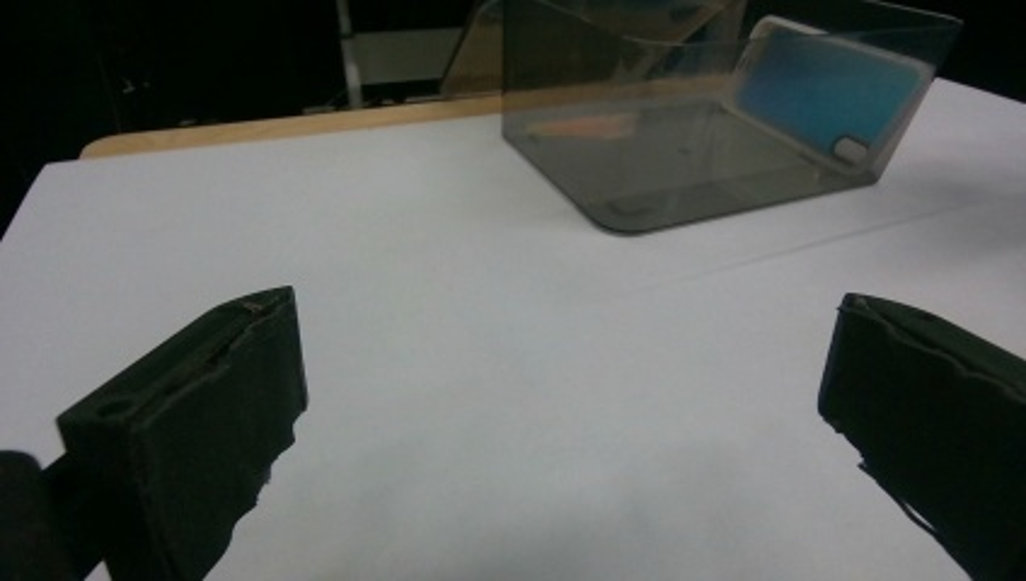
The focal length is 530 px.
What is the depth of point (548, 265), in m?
0.27
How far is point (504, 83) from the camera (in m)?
0.36
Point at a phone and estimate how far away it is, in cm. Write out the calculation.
Pixel: (831, 90)
Edge pixels: (806, 153), (844, 38)
Apparent size = √((844 − 806)² + (153 − 38)²) = 121 px
Real size ≈ 6.2 cm
Depth = focal length × real size / apparent size = 530 × 6.2 / 121 = 27.2 cm
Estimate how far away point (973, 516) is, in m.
0.07
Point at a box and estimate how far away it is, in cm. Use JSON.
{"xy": [695, 110], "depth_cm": 25.1}
